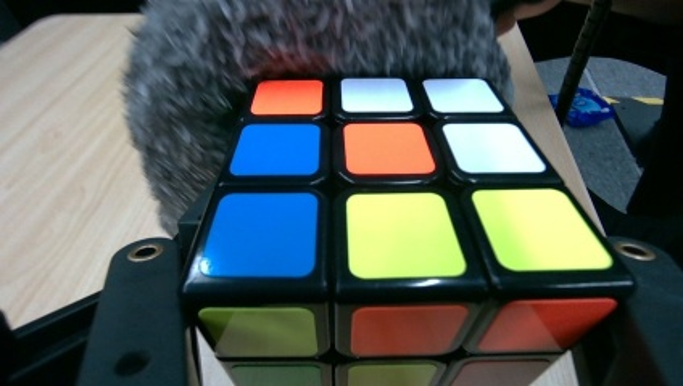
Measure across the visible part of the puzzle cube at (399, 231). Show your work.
Actual size ≈ 7.3 cm
Edge pixels: (198, 231), (596, 231)
Apparent size = 596 − 198 = 398 px
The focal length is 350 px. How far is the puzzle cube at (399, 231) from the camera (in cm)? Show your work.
Distance from the camera = focal length × actual size / apparent size = 350 × 7.3 / 398 = 6.4 cm
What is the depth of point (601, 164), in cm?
110.7
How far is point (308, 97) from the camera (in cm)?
9.0
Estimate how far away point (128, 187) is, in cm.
25.5
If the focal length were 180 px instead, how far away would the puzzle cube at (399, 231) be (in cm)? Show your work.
Distance from the camera = focal length × actual size / apparent size = 180 × 7.3 / 398 = 3.3 cm
